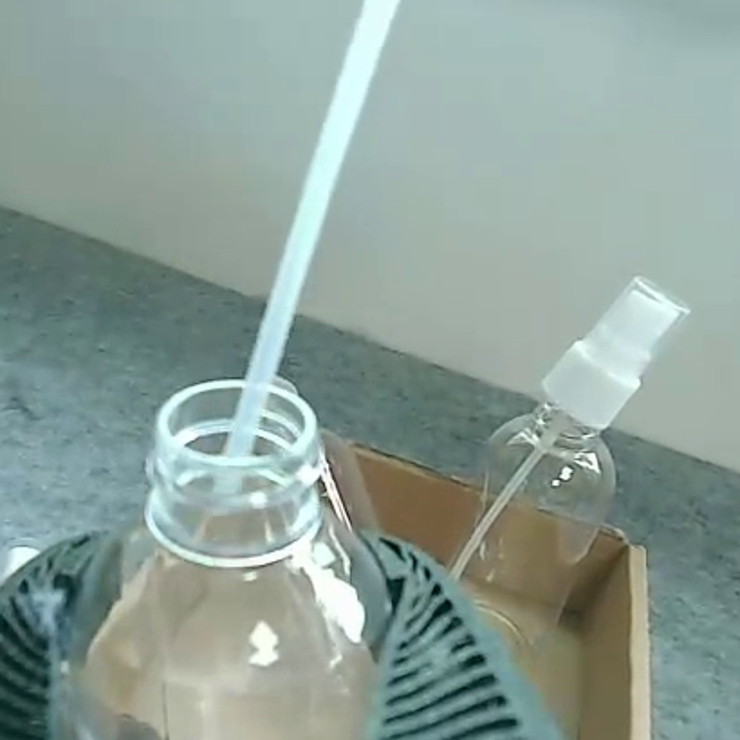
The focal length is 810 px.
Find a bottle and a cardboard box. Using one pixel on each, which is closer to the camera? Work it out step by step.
Bottle: at (231, 619), depth ≈ 9.9 cm
Cardboard box: at (592, 681), depth ≈ 28.1 cm
Comparison: 9.9 < 28.1
Closer: bottle
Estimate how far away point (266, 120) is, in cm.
48.7
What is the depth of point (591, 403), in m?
0.235
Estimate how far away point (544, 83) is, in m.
0.409
